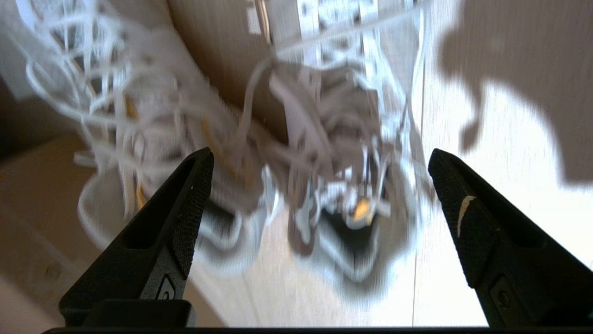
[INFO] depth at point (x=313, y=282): 39.7 centimetres
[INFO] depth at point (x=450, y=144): 26.0 centimetres
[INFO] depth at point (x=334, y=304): 41.5 centimetres
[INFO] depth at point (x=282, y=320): 43.4 centimetres
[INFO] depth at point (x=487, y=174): 26.9 centimetres
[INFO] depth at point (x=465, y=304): 35.8 centimetres
